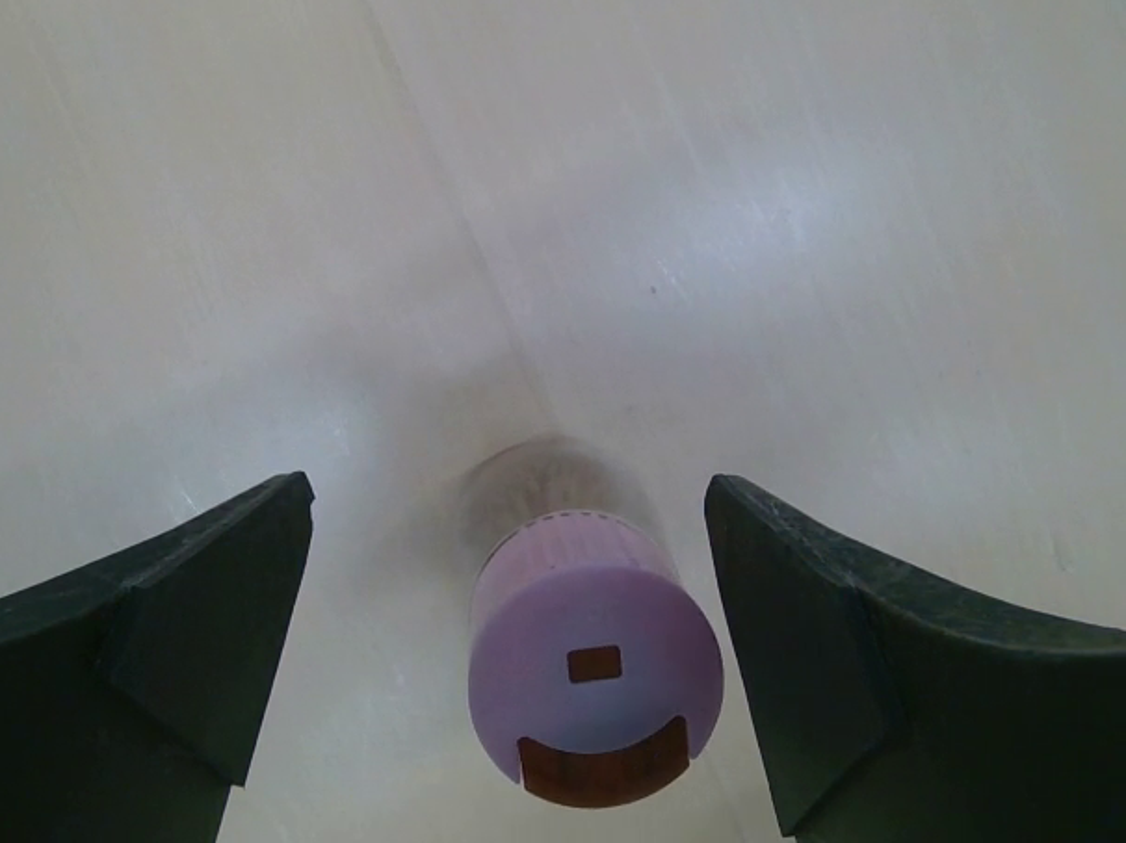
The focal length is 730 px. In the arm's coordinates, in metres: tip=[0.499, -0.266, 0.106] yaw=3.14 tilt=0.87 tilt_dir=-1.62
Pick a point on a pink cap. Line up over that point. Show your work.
Pink cap: pixel (597, 648)
Going straight down, the gripper lands at: (505, 455)
Offset right in the picture ~ 0.015 m
Offset up in the picture ~ -0.024 m
Picture right, in the arm's axes = (cos(yaw), sin(yaw)) = (cos(3.14), sin(3.14)) = (-1.000, 0.002)
Picture up, in the arm's axes = (-sin(yaw), cos(yaw)) = (-0.002, -1.000)
Move = offset right * picture right + offset up * picture up = 0.015 * (-1.000, 0.002) + (-0.024) * (-0.002, -1.000) = (-0.015, 0.024) m
New position = tip + move = (0.499, -0.266) + (-0.015, 0.024) = (0.484, -0.242) m
Length of the move = sqrt((-0.015)**2 + 0.024**2) = 0.028 m
Lined up before moving (within 0.02 m)? 0.028 >= 0.02, so no
